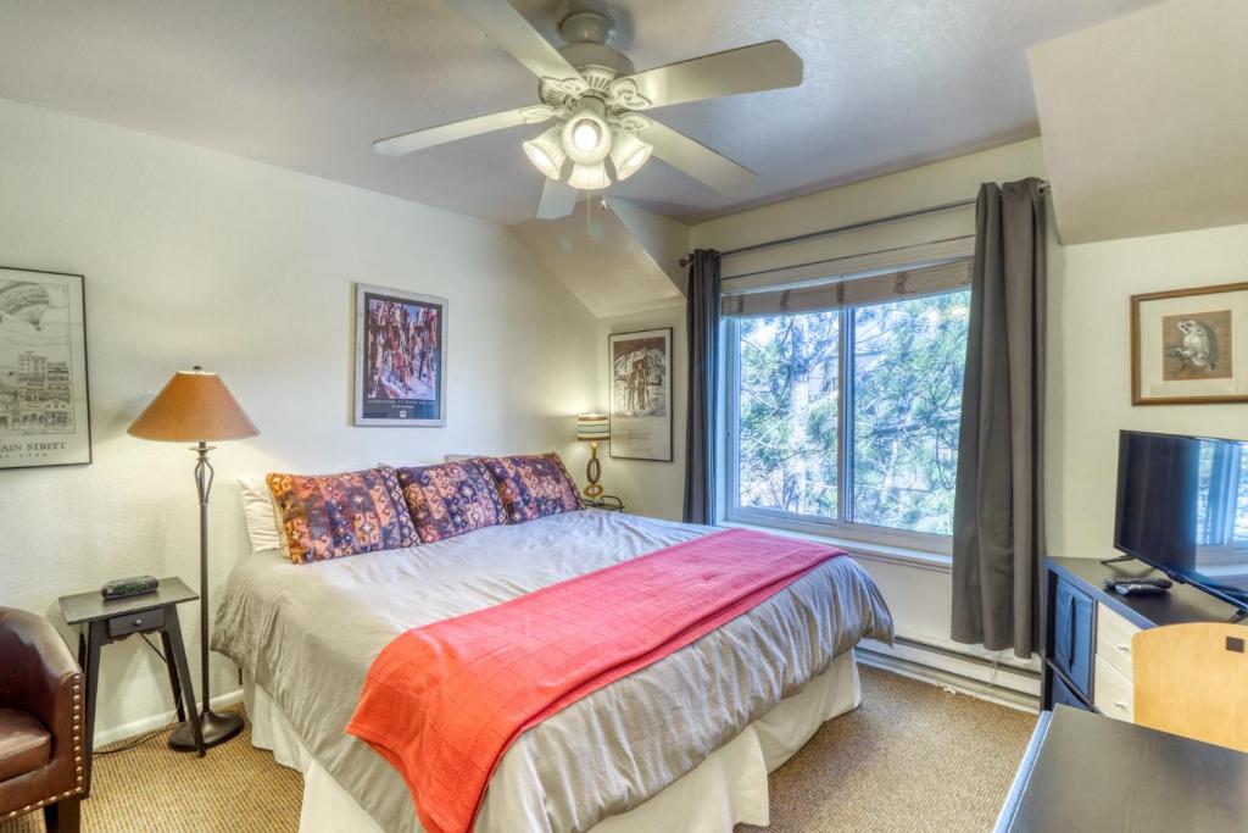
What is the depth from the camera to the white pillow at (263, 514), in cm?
253.9
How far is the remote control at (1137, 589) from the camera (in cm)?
189.2
